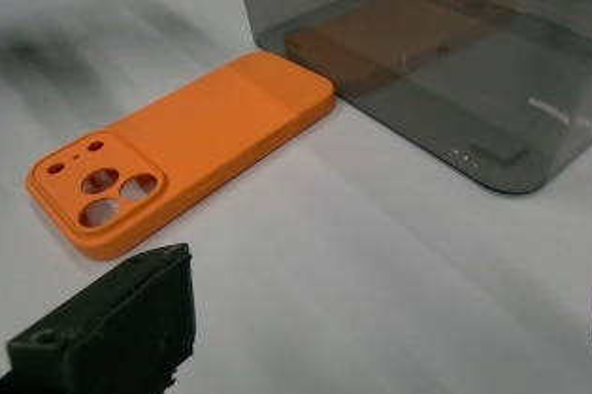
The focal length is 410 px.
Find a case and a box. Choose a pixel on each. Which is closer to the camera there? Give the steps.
Case: pixel (187, 142), depth ≈ 20.3 cm
Box: pixel (489, 78), depth ≈ 15.6 cm
Depths: 15.6 < 20.3
Closer: box
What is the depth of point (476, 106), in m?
0.168
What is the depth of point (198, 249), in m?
0.175
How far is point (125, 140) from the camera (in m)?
0.207
